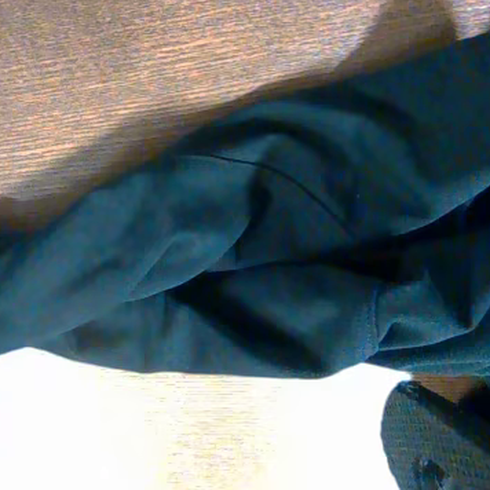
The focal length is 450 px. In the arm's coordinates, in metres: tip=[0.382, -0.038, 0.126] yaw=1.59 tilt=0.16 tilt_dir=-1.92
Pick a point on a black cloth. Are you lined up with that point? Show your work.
Black cloth: pixel (278, 256)
Going straight down, the gripper lands at: (222, 237)
Offset right in the picture ≈ 0.024 m
Offset up in the picture ≈ -0.007 m
Picture right, in the arm's axes = (cos(yaw), sin(yaw)) = (cos(1.59), sin(1.59)) = (-0.019, 1.000)
Picture up, in the arm's axes = (-sin(yaw), cos(yaw)) = (-1.000, -0.019)
Move = offset right × picture right + offset up × picture up = 0.024 × (-0.019, 1.000) + (-0.007) × (-1.000, -0.019) = (0.007, 0.024) m
New position = tip + move = (0.382, -0.038) + (0.007, 0.024) = (0.389, -0.014) m
Length of the move = √(0.007² + 0.024²) = 0.025 m
Lined up (within 0.02 m)? 0.025 ≥ 0.02, so no
